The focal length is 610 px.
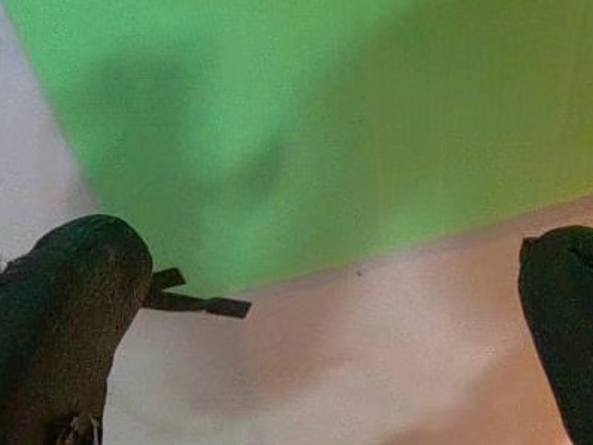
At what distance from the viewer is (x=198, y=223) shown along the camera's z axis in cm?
33.9

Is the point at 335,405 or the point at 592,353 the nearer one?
the point at 592,353

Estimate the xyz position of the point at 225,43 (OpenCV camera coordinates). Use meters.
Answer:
(-0.033, -0.083, 0.277)

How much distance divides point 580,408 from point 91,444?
0.209ft

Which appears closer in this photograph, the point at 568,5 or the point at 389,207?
the point at 568,5

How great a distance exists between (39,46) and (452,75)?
202 mm

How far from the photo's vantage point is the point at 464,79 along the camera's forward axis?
1.051ft

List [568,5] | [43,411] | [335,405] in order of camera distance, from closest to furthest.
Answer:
1. [43,411]
2. [568,5]
3. [335,405]

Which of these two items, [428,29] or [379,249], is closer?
[428,29]

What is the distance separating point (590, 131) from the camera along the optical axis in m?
0.367

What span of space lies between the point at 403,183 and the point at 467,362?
0.201m

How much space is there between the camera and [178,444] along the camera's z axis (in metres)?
0.463

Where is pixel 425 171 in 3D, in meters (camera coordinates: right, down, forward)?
(0.075, -0.030, 0.355)

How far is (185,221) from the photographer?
1.099ft

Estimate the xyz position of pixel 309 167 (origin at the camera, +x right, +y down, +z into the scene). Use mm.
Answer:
(7, -30, 333)

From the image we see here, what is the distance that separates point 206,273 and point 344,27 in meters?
0.164

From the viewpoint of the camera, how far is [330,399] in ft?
1.562

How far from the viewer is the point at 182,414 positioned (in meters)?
0.441

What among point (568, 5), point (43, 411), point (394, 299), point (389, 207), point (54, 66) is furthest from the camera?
point (394, 299)

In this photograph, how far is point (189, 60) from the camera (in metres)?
0.277

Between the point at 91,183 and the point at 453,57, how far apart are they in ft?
0.643

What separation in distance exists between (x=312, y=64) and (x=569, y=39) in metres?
0.140

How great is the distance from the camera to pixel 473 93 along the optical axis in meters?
0.327
